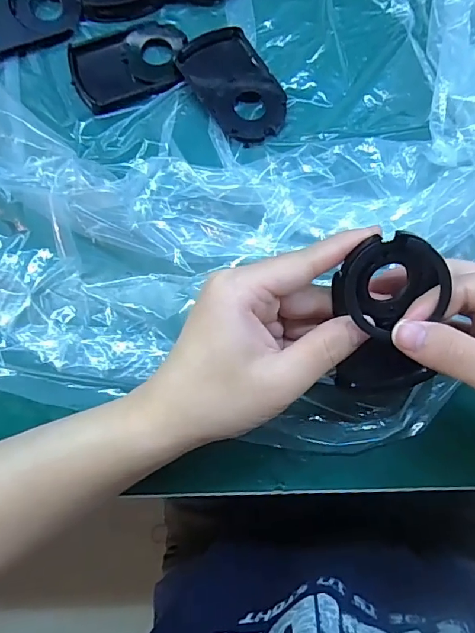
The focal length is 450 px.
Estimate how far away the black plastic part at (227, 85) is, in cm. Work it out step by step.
Opposite edges: (202, 34), (273, 136)
True span: about 9.2 cm
Span in pixels = sqrt((273 - 202)^2 + (136 - 34)^2) = 124 px
Depth = focal length * true span / span in pixels = 450 * 9.2 / 124 = 33.4 cm
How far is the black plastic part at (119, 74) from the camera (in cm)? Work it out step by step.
Opposite edges: (72, 78), (187, 43)
True span: about 9.0 cm
Span in pixels = sqrt((187 - 72)^2 + (78 - 43)^2) = 120 px
Depth = focal length * true span / span in pixels = 450 * 9.0 / 120 = 33.8 cm
